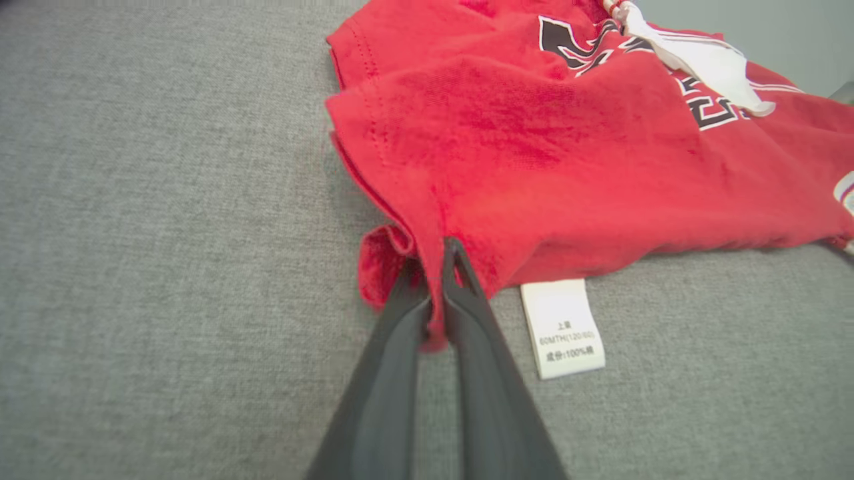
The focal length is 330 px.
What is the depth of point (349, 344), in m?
0.092
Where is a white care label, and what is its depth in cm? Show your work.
Location: (562, 327)
Edge pixels: (553, 281), (573, 373)
Apparent span = √((573 - 553)² + (373 - 281)²) = 94 px
Real span ≈ 3.1 cm
Distance = focal length × real span / apparent span = 330 × 3.1 / 94 = 10.9 cm
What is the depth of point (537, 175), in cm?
13.9
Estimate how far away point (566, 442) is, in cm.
9.5
